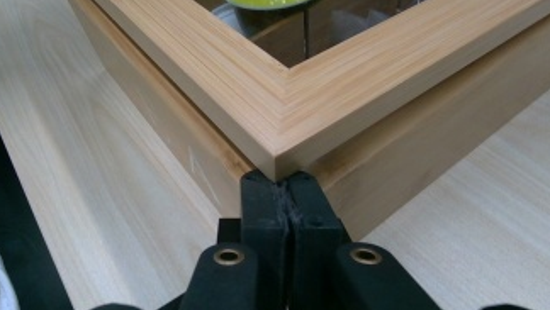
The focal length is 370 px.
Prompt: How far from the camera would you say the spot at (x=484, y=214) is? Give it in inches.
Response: 7.5 inches

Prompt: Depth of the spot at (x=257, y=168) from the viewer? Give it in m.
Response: 0.096 meters

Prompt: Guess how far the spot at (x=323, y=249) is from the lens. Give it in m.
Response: 0.073 meters

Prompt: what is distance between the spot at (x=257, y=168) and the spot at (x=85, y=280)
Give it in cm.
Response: 14.0 centimeters

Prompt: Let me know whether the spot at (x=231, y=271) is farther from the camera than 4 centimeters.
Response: yes

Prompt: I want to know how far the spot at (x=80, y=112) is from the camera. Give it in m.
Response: 0.258 meters

